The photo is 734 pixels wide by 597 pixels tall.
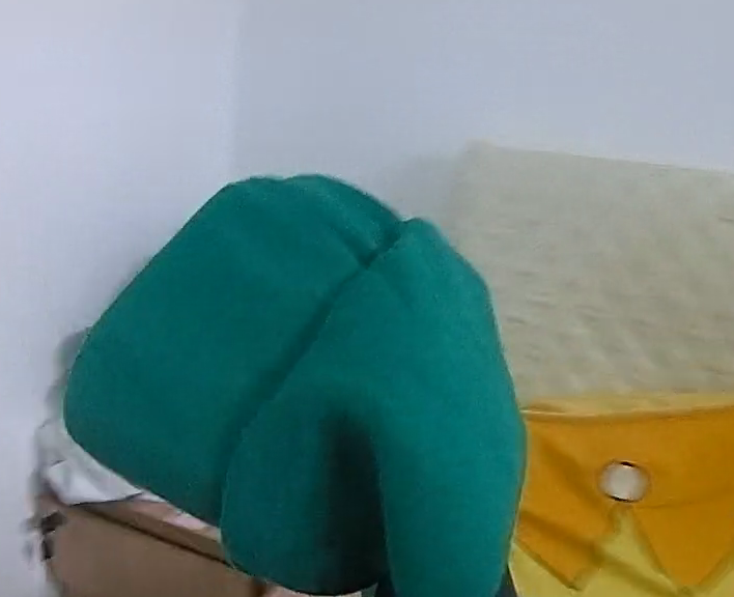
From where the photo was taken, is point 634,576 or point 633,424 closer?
point 634,576

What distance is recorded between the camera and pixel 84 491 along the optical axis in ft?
3.108

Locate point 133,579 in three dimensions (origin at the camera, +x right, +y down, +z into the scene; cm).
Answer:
(-31.4, 35.8, 93.9)

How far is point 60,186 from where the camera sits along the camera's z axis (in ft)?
3.316

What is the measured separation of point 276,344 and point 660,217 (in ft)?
2.862

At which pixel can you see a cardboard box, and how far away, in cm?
(137, 568), 93.3 cm

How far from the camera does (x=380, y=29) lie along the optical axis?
112.5cm

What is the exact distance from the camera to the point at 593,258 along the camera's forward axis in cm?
94.1

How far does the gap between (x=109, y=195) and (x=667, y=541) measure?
0.877 meters

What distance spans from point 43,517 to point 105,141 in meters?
0.541

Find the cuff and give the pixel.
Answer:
(325, 402)

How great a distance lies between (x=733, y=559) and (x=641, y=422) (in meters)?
0.191

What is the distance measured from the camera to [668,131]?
93.5 cm

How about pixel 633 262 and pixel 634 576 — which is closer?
pixel 634 576

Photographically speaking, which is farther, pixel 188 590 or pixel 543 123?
pixel 543 123

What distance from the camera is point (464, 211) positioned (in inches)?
40.53

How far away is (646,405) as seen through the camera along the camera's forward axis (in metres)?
0.857

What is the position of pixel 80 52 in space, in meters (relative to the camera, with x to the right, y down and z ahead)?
(-0.403, -0.349, 0.998)

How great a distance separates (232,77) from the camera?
4.148 ft
